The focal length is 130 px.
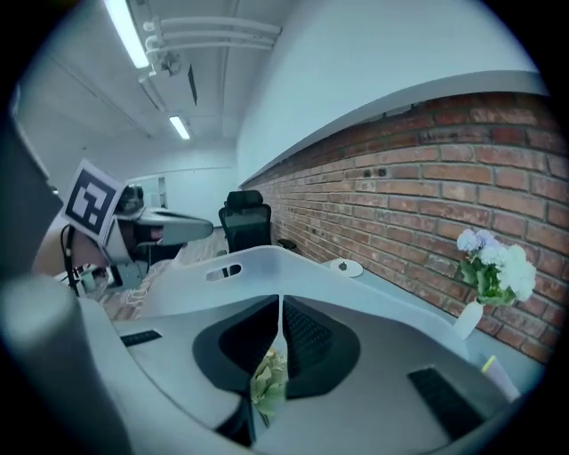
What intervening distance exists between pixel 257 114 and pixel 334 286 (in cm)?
198.6

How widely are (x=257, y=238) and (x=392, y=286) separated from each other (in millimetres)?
1127

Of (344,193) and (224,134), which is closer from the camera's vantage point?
(344,193)

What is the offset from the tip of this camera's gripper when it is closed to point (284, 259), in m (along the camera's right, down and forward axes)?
(0.006, 0.015, 0.170)

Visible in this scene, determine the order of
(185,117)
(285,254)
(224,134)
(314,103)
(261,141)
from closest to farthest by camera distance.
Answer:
(285,254) < (314,103) < (261,141) < (185,117) < (224,134)

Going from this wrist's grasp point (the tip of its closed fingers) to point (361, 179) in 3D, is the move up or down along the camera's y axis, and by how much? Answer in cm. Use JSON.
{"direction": "up", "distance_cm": 26.2}

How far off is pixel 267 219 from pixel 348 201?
2.819 ft

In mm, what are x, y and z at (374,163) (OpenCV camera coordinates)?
(369, -257, 459)

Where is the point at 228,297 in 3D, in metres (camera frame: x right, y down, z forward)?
(-0.113, 0.144, 0.243)

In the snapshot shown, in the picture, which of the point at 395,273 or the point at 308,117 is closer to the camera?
the point at 395,273

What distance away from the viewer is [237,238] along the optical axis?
1.211m

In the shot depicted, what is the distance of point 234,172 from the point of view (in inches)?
153.22

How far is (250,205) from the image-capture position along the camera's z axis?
1258mm

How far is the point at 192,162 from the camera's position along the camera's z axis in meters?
3.417

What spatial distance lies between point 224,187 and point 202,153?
1.340 meters

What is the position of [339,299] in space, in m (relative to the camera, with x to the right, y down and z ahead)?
(0.086, 0.115, 0.188)

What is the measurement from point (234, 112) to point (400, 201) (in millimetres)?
3591

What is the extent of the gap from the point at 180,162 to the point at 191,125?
122.3 cm

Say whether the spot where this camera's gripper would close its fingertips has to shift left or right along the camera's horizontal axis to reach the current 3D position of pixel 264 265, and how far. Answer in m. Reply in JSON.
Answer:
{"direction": "left", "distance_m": 0.036}

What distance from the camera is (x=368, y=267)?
548mm

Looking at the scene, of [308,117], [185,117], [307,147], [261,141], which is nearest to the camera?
[308,117]

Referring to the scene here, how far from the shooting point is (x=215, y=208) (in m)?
3.896

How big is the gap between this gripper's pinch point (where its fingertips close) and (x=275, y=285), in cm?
20.1

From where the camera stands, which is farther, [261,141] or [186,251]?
[186,251]

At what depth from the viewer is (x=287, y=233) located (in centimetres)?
133.2

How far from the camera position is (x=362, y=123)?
0.457 metres

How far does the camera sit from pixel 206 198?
3.759 m
